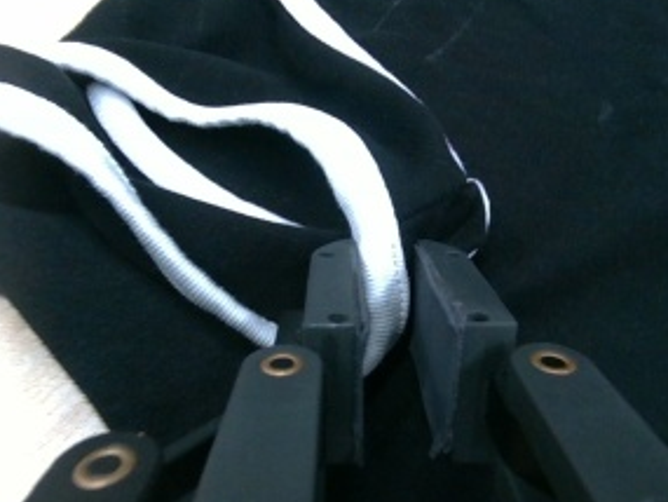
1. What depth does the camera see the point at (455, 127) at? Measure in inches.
5.7
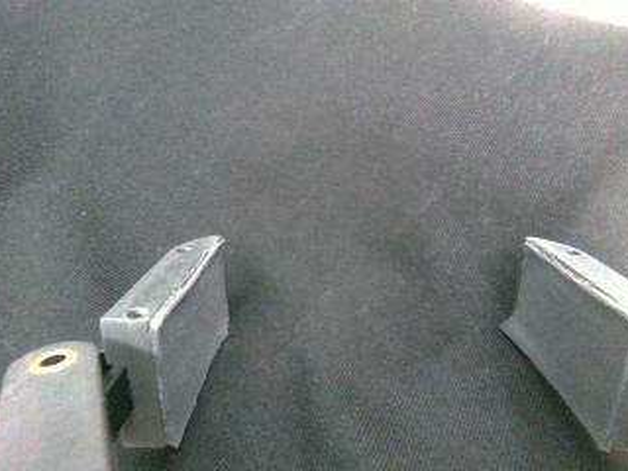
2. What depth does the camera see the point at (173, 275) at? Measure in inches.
3.2
